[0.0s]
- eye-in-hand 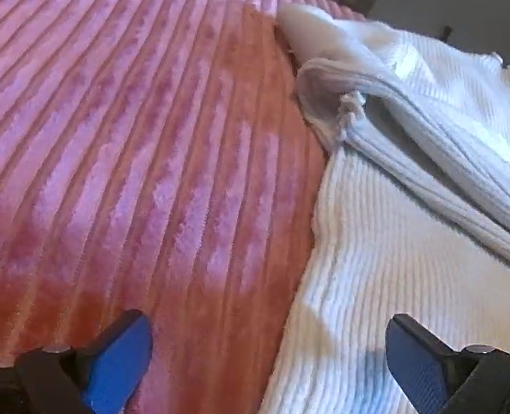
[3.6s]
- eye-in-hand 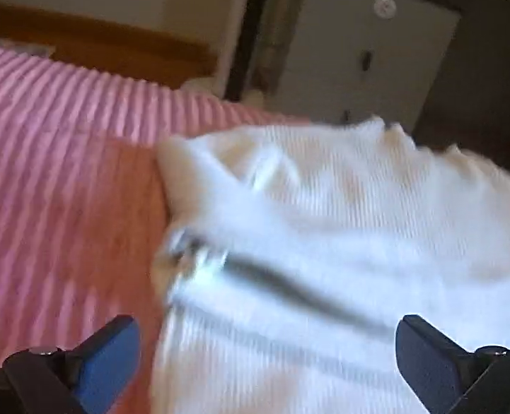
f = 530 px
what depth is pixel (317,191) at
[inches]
15.7

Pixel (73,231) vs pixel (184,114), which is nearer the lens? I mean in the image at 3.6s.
pixel (73,231)

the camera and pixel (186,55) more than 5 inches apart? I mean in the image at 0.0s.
Yes.

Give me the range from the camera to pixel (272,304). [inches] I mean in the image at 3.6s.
11.4

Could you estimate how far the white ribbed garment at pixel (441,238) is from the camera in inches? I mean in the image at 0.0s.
9.1

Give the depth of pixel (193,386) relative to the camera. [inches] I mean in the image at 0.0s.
5.7

